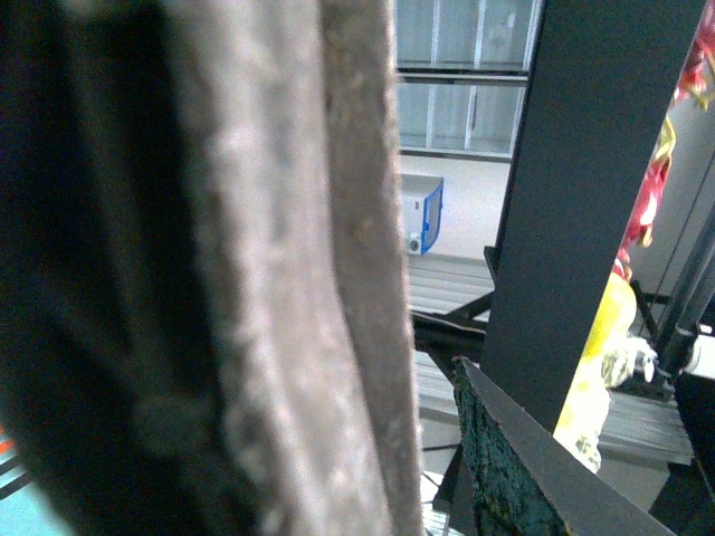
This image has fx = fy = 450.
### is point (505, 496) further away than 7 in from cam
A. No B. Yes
A

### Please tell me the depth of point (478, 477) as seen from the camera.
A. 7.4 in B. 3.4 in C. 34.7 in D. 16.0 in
B

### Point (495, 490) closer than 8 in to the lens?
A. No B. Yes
B

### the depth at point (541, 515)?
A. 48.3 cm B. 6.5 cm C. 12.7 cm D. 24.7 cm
B

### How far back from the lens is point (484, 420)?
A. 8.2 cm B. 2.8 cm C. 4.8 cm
A

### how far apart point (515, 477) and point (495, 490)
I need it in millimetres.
9 mm.

